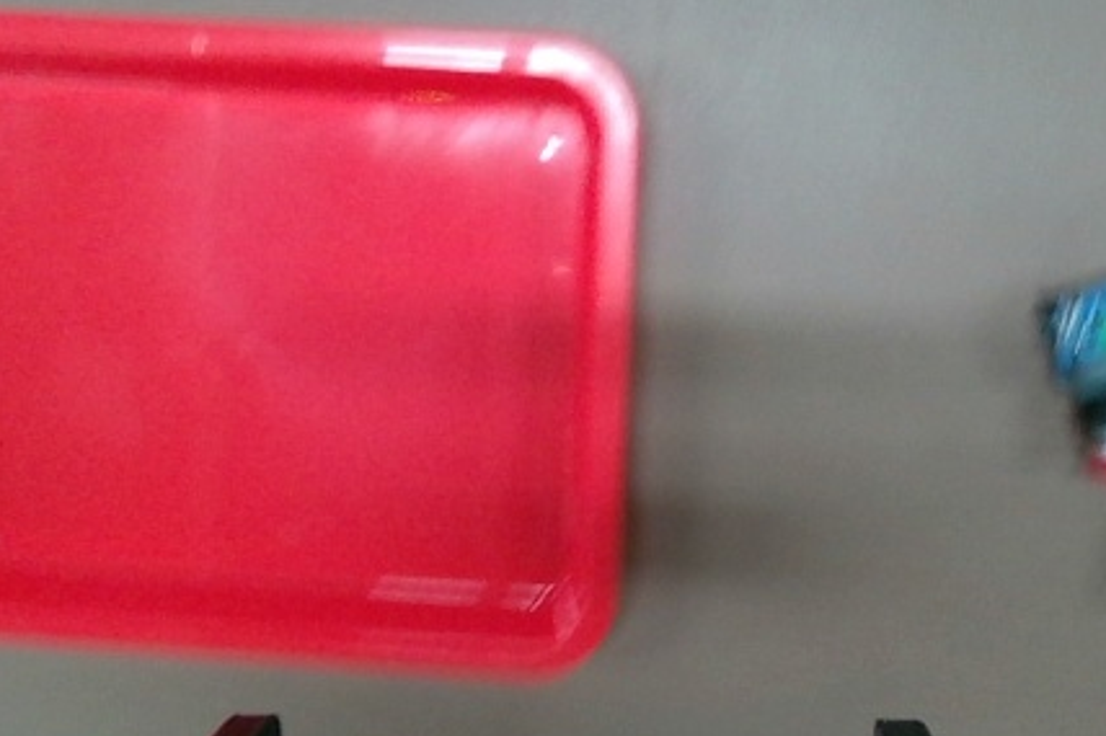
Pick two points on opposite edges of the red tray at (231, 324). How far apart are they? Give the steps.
True size ≈ 26.3 cm
Edge pixels: (201, 648), (229, 24)
Apparent size = √((229 - 201)² + (648 - 24)²) = 625 px
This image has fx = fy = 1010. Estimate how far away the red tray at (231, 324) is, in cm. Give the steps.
Depth = focal length × true size / apparent size = 1010 × 26.3 / 625 = 42.5 cm
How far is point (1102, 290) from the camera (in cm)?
40.2
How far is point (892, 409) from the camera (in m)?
0.435
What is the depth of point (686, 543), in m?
0.448
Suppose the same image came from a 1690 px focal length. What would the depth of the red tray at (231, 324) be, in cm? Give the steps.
Depth = focal length × true size / apparent size = 1690 × 26.3 / 625 = 71.1 cm
